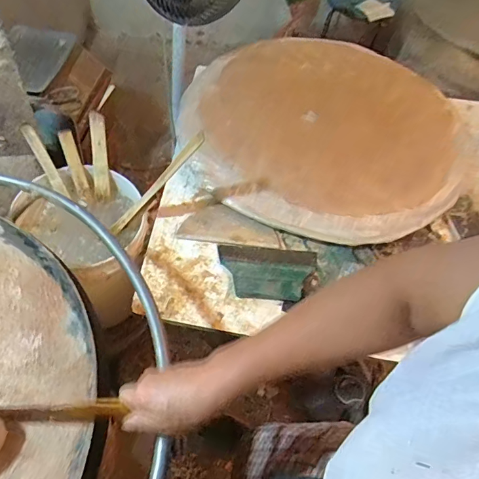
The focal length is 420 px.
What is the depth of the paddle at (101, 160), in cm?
94.2
